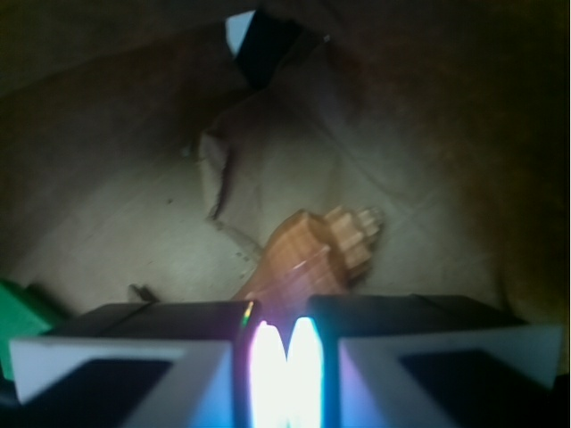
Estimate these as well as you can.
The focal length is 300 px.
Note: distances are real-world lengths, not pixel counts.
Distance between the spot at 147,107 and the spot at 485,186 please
12.6 centimetres.

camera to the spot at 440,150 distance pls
9.8 centimetres.

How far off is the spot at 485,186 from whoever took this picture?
9.3 centimetres.

